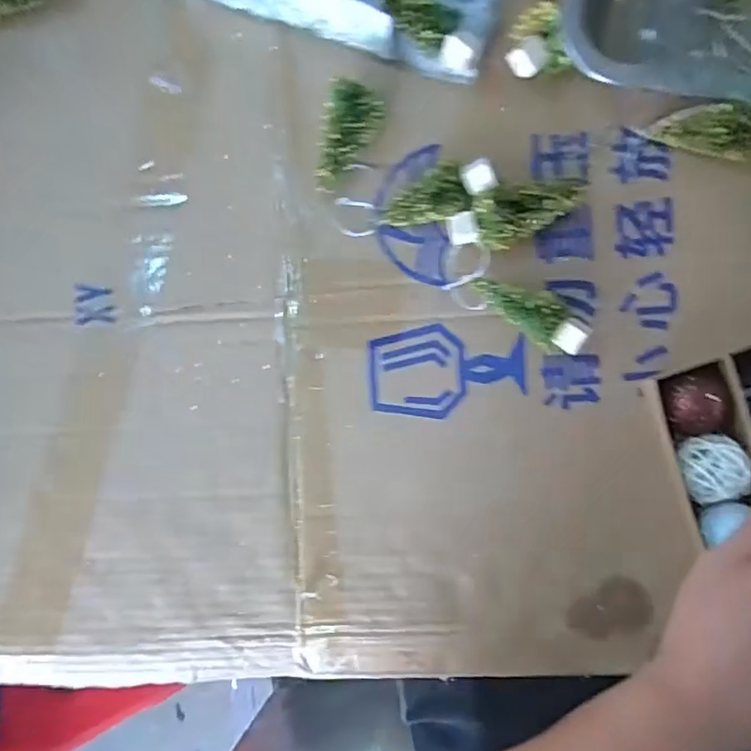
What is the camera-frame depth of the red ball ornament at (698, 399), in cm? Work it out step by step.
Edge pixels: (698, 370), (698, 435)
Real size across the view ≈ 3.8 cm
Size in pixels = 435 - 370 = 65 px
Focal length ≈ 630 px
Distance = focal length * real size / size in pixels = 630 * 3.8 / 65 = 36.8 cm
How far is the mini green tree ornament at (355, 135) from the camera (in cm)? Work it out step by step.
Edge pixels: (355, 80), (333, 192)
Real size across the view ≈ 6.9 cm
Size in pixels = sqrt((355 - 333)^2 + (192 - 80)^2) = 114 px
Distance = focal length * real size / size in pixels = 630 * 6.9 / 114 = 38.1 cm
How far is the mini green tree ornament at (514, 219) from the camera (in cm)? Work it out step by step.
Edge pixels: (451, 244), (580, 180)
Real size across the view ≈ 8.5 cm
Size in pixels = sqrt((580 - 451)^2 + (244 - 180)^2) = 144 px
Distance = focal length * real size / size in pixels = 630 * 8.5 / 144 = 37.2 cm
